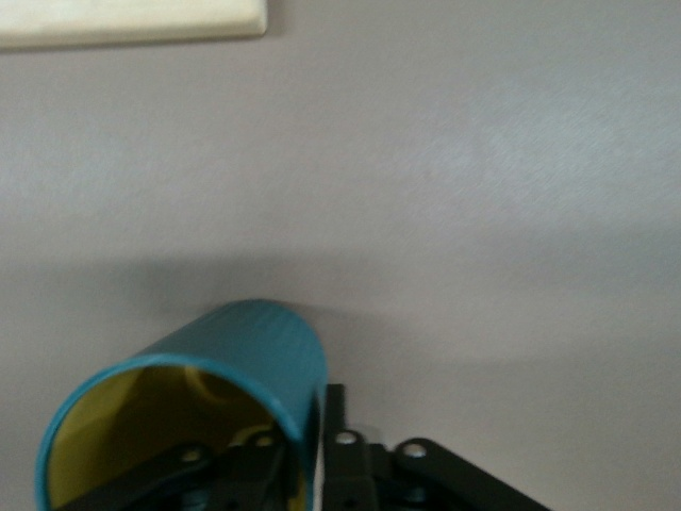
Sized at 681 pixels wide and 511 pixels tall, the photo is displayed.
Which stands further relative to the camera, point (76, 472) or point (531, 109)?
point (531, 109)

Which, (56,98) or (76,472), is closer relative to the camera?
(76,472)

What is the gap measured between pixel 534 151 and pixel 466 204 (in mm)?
41

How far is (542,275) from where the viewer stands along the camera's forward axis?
0.200 metres

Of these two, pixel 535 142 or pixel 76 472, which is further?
pixel 535 142

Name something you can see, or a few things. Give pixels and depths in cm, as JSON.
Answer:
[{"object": "cup", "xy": [181, 409], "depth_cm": 19.1}]

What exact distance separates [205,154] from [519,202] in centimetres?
15.3

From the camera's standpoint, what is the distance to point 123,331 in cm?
20.7

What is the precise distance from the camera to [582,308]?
201 mm

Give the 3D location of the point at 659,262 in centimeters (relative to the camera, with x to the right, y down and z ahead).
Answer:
(15.4, 0.3, 19.8)

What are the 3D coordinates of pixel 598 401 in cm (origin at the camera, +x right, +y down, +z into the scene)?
(12.8, 7.3, 20.4)

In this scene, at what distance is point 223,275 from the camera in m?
0.204

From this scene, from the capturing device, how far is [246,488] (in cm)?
9.0

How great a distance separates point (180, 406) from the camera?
191mm

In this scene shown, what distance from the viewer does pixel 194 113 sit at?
0.644 ft

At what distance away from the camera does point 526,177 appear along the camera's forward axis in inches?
7.76

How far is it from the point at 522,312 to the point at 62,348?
0.233 m

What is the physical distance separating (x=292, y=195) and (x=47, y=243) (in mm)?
125
